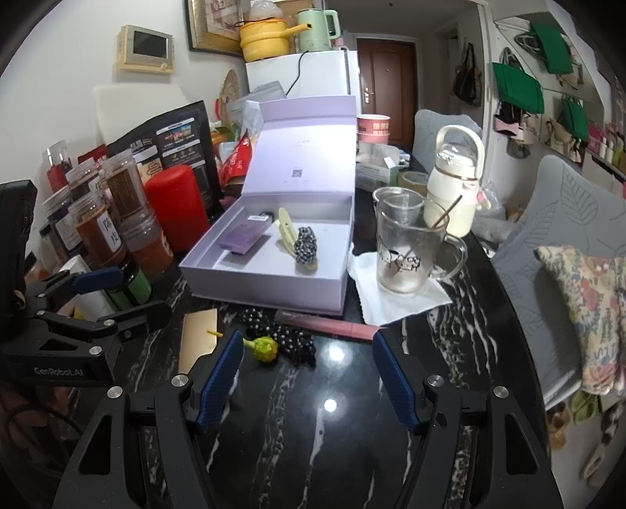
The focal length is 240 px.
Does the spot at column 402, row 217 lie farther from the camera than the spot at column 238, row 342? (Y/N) Y
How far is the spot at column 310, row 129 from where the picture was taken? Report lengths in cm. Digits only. 46.3
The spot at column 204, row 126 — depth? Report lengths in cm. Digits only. 40.9
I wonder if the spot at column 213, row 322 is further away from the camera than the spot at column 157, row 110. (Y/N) N
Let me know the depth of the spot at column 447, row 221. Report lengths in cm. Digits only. 22.8
